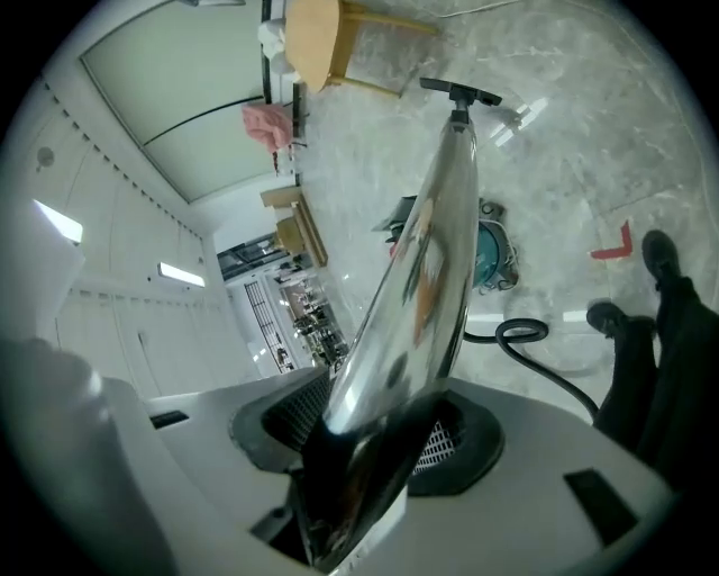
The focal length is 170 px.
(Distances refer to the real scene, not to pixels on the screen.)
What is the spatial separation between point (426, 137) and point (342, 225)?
168.3cm

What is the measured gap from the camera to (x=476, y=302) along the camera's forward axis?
2.631ft

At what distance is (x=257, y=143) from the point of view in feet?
7.395

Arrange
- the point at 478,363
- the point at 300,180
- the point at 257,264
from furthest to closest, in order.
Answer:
1. the point at 257,264
2. the point at 300,180
3. the point at 478,363

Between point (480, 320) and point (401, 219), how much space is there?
27.93 inches

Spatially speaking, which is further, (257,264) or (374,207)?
(257,264)

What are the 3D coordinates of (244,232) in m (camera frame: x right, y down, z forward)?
(-3.596, -1.750, 4.547)

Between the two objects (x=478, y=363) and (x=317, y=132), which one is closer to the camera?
(x=478, y=363)

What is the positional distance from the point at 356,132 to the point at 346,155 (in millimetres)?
319

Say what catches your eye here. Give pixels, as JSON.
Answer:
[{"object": "chrome wand", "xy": [433, 248]}]

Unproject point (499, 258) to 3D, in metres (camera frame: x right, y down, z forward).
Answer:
(0.533, -0.117, 0.540)

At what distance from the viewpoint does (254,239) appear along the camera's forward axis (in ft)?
17.255

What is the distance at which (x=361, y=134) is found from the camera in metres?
1.061

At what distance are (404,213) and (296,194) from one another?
14.307 ft

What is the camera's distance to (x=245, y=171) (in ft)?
8.937

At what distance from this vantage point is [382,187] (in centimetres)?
115.9

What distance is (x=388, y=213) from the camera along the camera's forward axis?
1.236 meters

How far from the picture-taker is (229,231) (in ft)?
13.447
